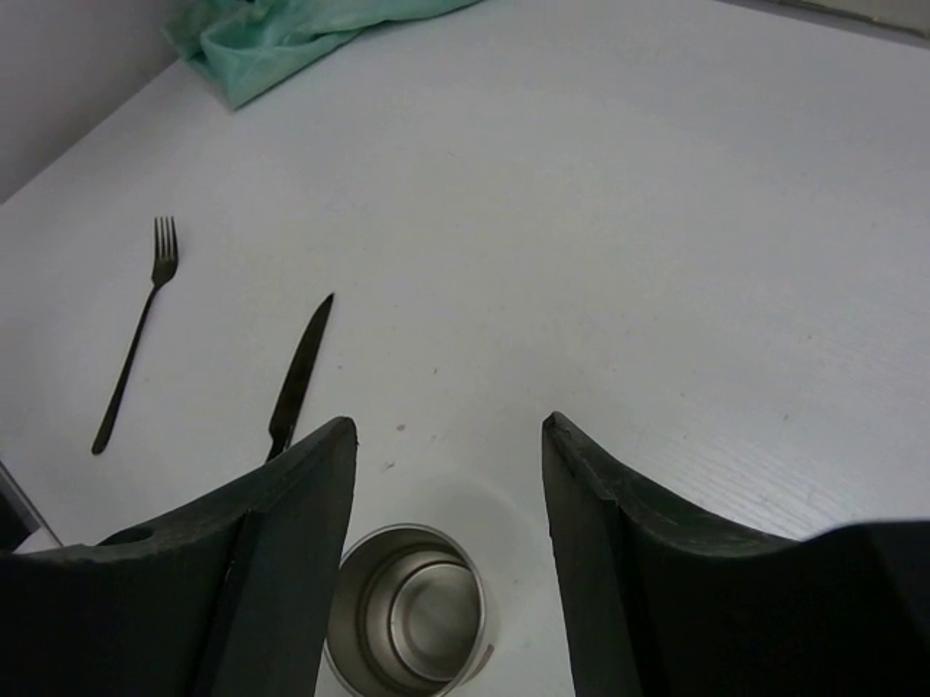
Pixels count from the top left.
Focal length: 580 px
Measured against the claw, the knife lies left.
